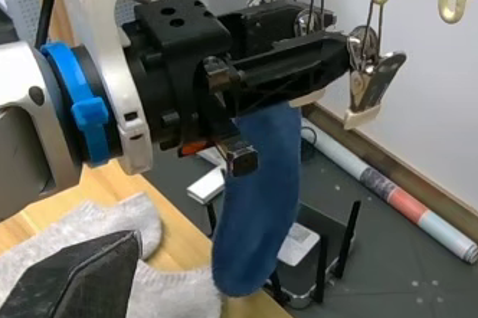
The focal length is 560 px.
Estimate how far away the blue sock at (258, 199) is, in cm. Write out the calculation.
Physical size ≈ 4.8 cm
Endpoints: (225, 193), (297, 207)
Size in the image = sqrt((297 - 225)^2 + (207 - 193)^2) = 73 px
Depth = focal length * physical size / size in the image = 560 * 4.8 / 73 = 36.8 cm
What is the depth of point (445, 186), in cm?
128.6
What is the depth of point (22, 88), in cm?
19.6
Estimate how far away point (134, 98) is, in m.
0.213
